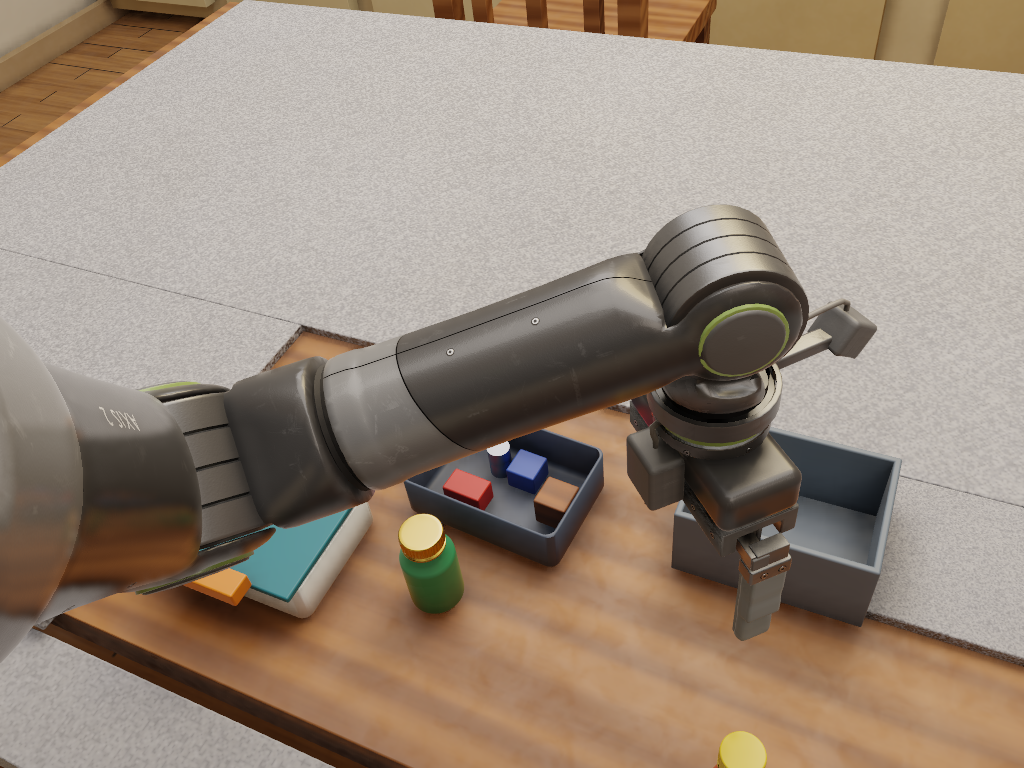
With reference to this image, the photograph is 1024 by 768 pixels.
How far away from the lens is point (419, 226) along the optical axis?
1.16 m

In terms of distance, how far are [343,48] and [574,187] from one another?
63.7cm

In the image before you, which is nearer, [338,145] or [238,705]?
[238,705]

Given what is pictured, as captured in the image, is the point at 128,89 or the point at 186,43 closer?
the point at 128,89

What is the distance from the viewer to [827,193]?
1.12 metres

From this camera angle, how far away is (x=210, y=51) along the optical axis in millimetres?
1615

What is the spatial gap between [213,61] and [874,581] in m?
1.43

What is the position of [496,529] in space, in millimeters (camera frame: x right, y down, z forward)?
(-14, 129, 781)

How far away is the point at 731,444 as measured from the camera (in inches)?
17.83

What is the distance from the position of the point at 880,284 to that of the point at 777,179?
235mm

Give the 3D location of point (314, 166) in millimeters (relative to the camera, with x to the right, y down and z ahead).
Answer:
(-290, -319, 1290)

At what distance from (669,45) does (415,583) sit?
1.08 m

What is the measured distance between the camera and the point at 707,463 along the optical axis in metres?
0.46

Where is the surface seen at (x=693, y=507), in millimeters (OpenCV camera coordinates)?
(101, 69, 488)

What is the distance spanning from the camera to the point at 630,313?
0.40m

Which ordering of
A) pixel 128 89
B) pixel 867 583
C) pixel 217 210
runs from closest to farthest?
pixel 867 583 → pixel 217 210 → pixel 128 89

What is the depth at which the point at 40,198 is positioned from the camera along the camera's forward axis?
4.278 ft

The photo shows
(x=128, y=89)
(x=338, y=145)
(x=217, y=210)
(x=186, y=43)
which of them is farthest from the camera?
(x=186, y=43)

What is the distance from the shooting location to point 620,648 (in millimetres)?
724

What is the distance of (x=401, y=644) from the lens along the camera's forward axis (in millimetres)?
747

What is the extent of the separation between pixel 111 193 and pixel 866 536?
3.676 feet

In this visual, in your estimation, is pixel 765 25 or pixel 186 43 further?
pixel 765 25

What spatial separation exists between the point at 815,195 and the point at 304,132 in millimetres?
765
